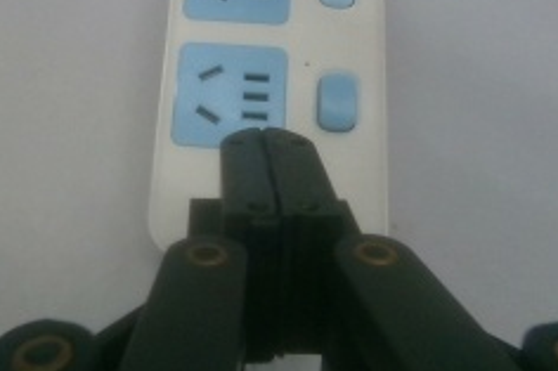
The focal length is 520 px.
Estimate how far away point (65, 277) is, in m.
0.17
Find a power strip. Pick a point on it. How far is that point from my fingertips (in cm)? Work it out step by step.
Where the fingertips would meet: at (257, 164), depth ≈ 11.2 cm
Power strip: at (275, 43), depth ≈ 16.3 cm
Ahead = object depth − fingertip depth = 16.3 − 11.2 = 5.1 cm
Right of the fingertips ≈ 1.0 cm
Down from the fingertips ≈ -3.5 cm
Total distance = √(ahead² + right² + down²) = √(5.1² + 1.0² + (-3.5)²) = 6.3 cm
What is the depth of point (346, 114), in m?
0.16
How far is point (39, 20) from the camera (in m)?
0.20
